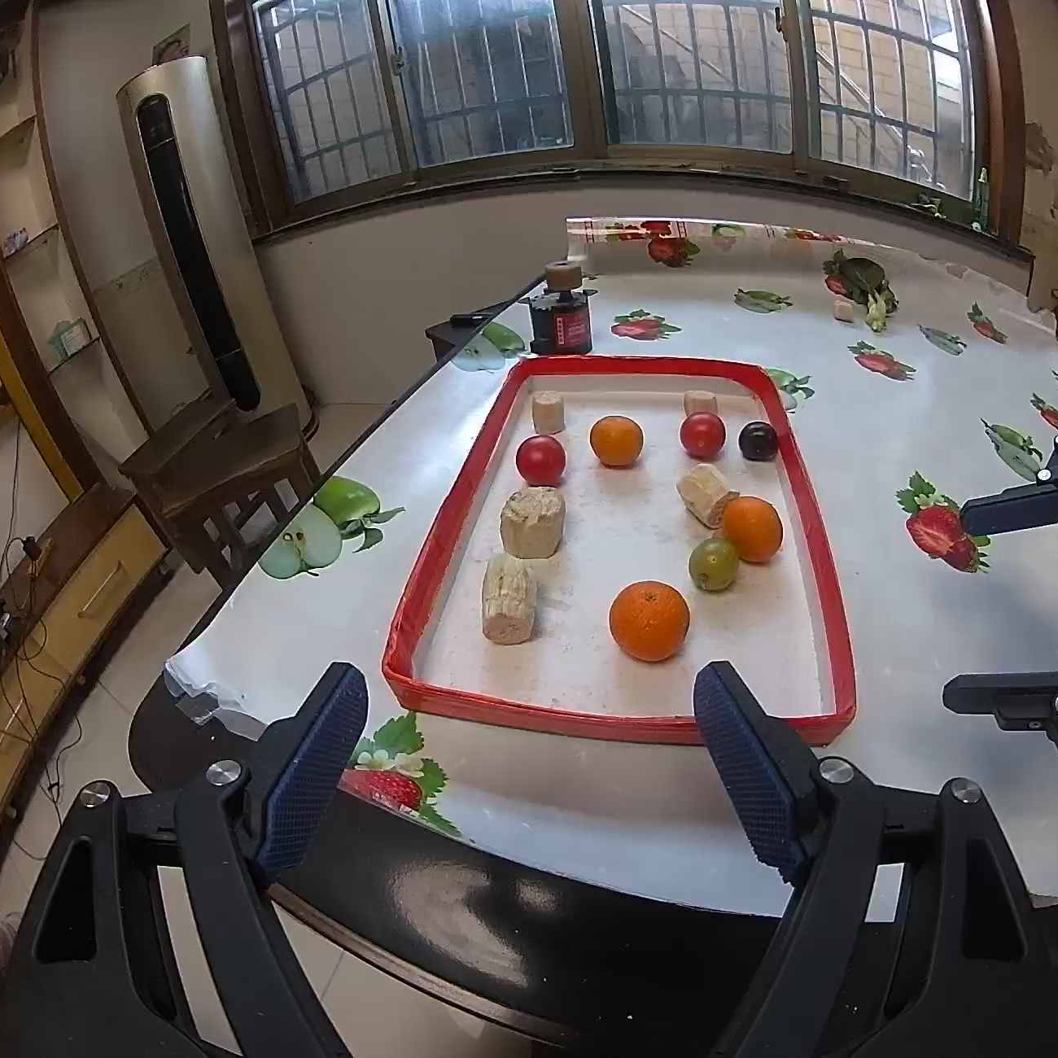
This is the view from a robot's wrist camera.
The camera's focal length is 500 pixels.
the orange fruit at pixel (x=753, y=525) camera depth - 0.239 m
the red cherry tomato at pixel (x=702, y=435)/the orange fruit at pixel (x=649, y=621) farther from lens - the red cherry tomato
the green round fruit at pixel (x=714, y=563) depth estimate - 0.234 m
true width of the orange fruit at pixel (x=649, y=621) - 0.036 m
